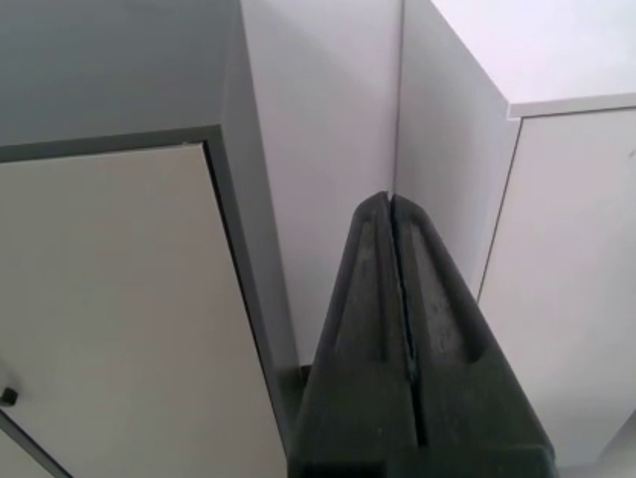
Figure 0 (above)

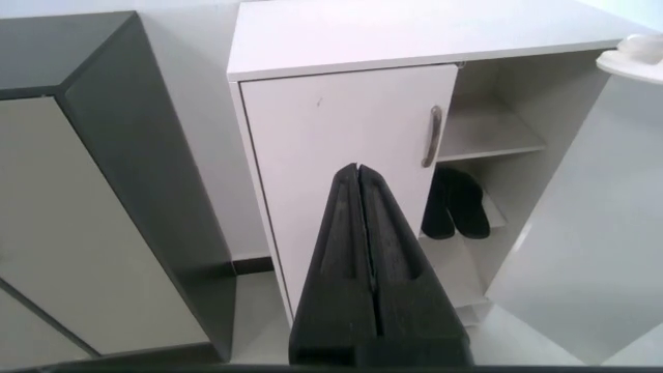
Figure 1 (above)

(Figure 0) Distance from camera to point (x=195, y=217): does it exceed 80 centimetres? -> no
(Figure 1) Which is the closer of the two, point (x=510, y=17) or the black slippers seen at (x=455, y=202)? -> point (x=510, y=17)
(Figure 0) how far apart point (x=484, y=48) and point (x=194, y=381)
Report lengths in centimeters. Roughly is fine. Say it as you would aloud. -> forty centimetres
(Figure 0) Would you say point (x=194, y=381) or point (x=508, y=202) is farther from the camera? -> point (x=194, y=381)
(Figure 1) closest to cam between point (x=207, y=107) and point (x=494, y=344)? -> point (x=207, y=107)
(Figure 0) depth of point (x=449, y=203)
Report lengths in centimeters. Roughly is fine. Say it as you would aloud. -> forty-six centimetres
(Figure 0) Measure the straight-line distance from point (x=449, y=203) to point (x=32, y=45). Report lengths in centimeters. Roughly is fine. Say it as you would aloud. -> thirty-nine centimetres
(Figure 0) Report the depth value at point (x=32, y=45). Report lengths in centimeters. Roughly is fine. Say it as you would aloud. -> forty-three centimetres
